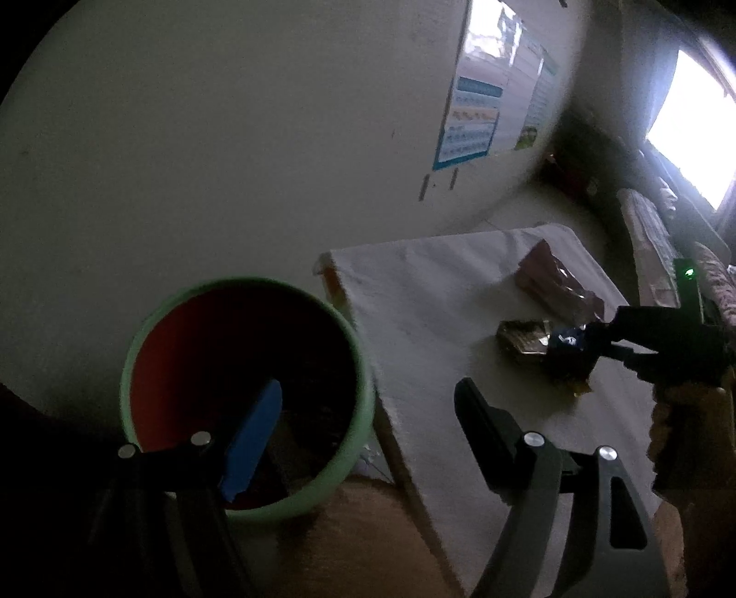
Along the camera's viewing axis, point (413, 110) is 0.47 m out.
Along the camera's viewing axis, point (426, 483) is 0.20 m out.
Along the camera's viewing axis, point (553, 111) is 1.18 m out.
